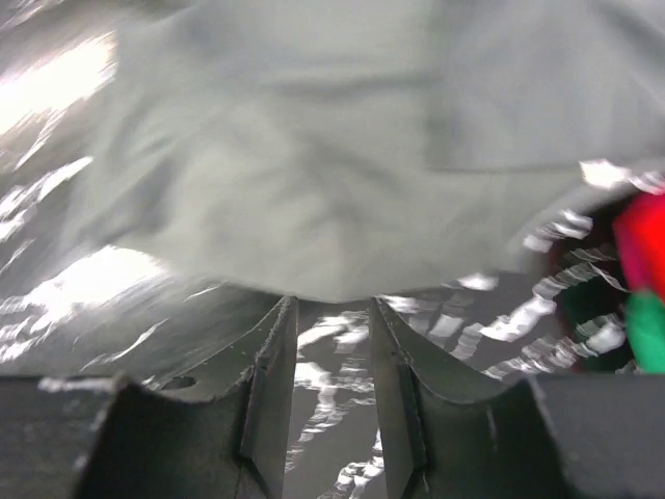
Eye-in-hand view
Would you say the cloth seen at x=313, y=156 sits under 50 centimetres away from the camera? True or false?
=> True
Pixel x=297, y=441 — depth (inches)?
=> It's 11.2 inches away.
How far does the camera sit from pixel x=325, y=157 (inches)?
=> It's roughly 9.9 inches from the lens.
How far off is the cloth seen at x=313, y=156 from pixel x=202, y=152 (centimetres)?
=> They're about 6.6 centimetres apart.
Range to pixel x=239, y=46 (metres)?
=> The depth is 0.231 metres.
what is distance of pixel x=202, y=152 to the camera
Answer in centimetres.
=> Somewhere near 23.8 centimetres.
